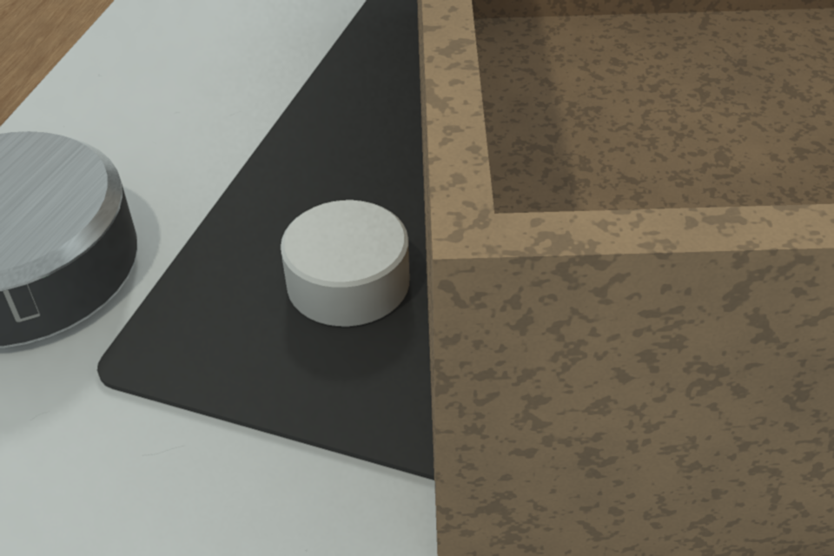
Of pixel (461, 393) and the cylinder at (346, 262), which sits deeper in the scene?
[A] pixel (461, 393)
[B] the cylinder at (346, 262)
[B] the cylinder at (346, 262)
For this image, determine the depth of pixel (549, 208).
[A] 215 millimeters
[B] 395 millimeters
[B] 395 millimeters
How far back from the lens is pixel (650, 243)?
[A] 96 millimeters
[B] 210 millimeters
[B] 210 millimeters
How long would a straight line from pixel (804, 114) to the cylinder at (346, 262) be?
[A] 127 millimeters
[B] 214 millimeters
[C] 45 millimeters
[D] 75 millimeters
[B] 214 millimeters
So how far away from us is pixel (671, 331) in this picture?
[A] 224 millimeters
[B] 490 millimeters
[A] 224 millimeters
